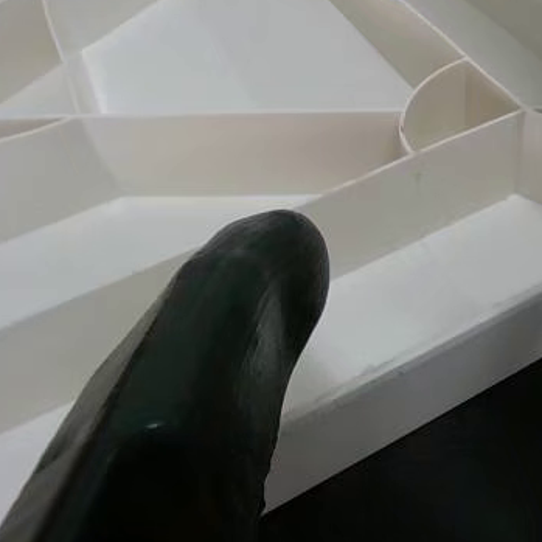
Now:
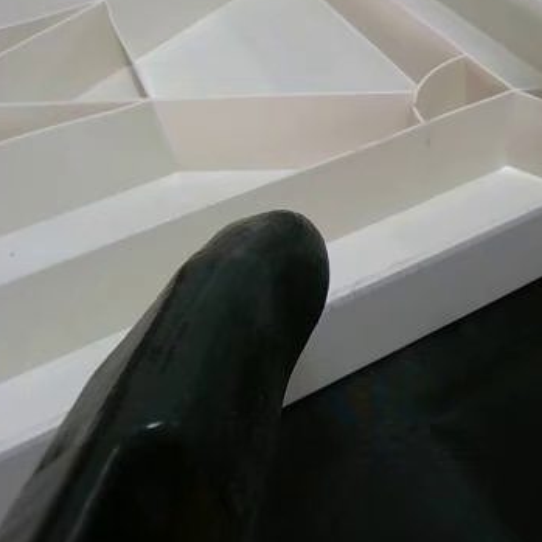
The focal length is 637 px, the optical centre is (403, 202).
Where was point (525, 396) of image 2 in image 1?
[537, 511]
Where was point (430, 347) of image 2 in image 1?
[421, 437]
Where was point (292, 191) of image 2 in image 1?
hidden
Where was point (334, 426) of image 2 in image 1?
out of view
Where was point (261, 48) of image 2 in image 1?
[229, 36]
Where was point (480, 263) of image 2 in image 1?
[483, 349]
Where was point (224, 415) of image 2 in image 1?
on the gripper
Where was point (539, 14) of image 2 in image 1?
out of view
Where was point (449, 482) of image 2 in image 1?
out of view
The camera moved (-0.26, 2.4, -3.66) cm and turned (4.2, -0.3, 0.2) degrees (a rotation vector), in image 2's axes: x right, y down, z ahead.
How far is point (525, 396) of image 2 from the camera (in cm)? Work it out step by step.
Match in image 1: (537, 511)
Lens distortion: small
Corrected for the turn = (537, 511) rotated by (-4.2, 0.3, -0.2) degrees = (547, 571)
Disparity in y = 571 - 396 = 175 px
Pixels from centre = 571 - 202 = 369 px
Depth = (focal length * move down - pixels from centre * move ahead) / disparity = (637 * 2.4 - 369 * (-3.66)) / 175 = (1528.8 - (-1350.54)) / 175 = 2879.34 / 175 = 16.5 cm
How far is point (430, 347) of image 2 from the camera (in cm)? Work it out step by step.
Match in image 1: (421, 437)
Lens distortion: small
Corrected for the turn = (421, 437) rotated by (-4.2, 0.3, -0.2) degrees = (426, 492)
Disparity in y = 492 - 347 = 145 px
Pixels from centre = 492 - 202 = 290 px
Depth = (focal length * move down - pixels from centre * move ahead) / disparity = (637 * 2.4 - 290 * (-3.66)) / 145 = (1528.8 - (-1061.4)) / 145 = 2590.2 / 145 = 17.9 cm
